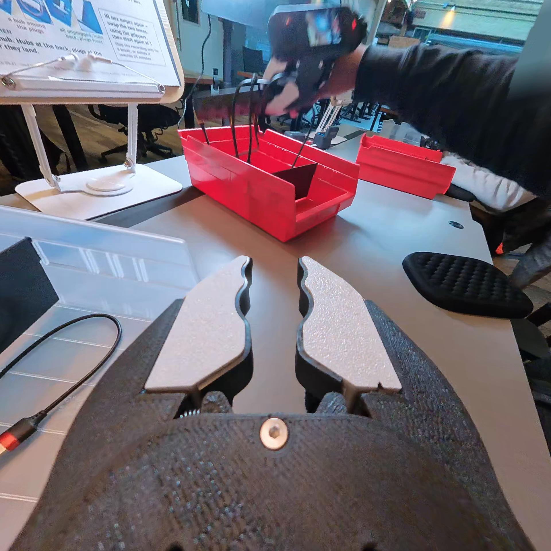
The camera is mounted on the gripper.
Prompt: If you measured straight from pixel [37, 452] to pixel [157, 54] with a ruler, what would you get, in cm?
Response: approx 52.8 centimetres

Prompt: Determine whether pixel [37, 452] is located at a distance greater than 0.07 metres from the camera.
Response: yes

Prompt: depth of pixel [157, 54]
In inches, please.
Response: Maybe 14.8 inches.

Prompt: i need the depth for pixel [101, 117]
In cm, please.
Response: It's about 179.1 centimetres away.

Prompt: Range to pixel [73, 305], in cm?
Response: Roughly 24.6 centimetres from the viewpoint.

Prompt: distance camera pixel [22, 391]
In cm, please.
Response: About 18.4 centimetres from the camera.

